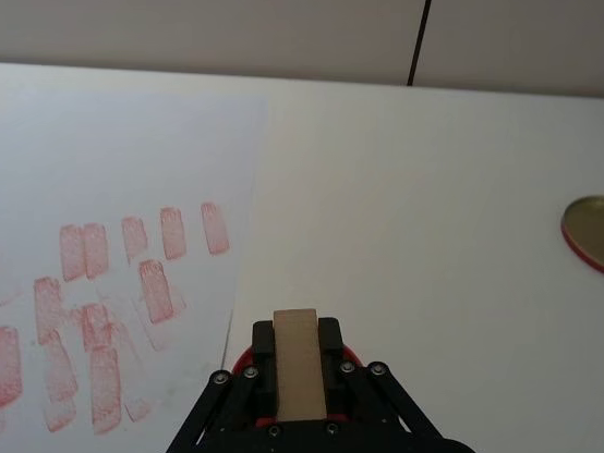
Q1. what is distance of the spot at x=576, y=236 to the camera
No need to be exact.
A1. approx. 268 millimeters

Q2. What's the z-distance of the spot at x=478, y=199 from the camera? No need to be exact.
A2. approx. 291 millimeters

Q3. The small tan wooden block: more than 80 millimeters from the lens or not?
A3. yes

